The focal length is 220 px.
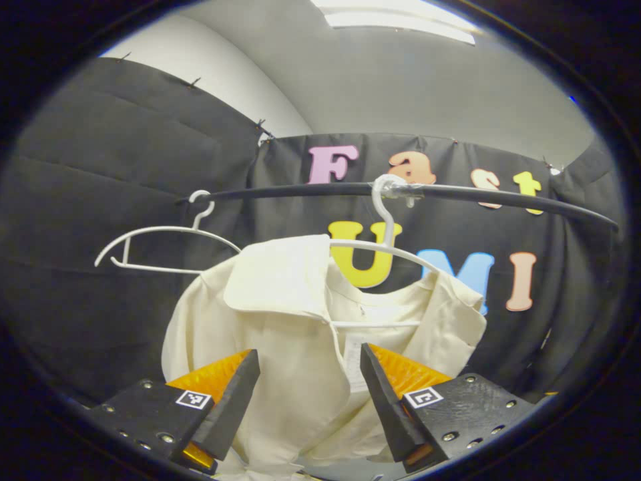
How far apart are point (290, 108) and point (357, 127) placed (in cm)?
93.9

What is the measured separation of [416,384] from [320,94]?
2.802 meters

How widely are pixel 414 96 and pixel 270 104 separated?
1558 mm

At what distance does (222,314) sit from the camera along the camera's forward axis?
0.523 ft

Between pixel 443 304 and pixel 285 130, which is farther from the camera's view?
pixel 285 130

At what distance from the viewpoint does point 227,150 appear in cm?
106.7

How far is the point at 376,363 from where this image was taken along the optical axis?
0.111 metres

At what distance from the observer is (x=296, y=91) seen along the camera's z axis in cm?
196.2

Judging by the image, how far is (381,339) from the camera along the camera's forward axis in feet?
0.803

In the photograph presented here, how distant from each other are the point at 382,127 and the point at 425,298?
2781 mm

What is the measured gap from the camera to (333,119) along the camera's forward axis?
7.870 feet

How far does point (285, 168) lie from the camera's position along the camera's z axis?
46.92 inches

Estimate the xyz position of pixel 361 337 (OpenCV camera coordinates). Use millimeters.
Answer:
(52, 133, 233)

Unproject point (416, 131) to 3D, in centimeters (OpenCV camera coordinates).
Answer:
(126.2, -157.8, 220.5)

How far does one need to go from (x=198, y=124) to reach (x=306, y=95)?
1805mm

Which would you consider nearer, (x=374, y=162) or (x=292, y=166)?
(x=374, y=162)

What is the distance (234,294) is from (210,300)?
1.49 inches

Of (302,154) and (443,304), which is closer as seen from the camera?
(443,304)

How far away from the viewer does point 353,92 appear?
186.0 centimetres

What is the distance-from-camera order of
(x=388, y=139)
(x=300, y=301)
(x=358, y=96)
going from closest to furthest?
1. (x=300, y=301)
2. (x=388, y=139)
3. (x=358, y=96)

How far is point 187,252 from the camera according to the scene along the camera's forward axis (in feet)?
2.783

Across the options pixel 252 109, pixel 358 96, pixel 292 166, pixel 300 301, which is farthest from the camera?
pixel 358 96

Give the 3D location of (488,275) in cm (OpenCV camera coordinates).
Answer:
(63.2, 14.3, 60.3)
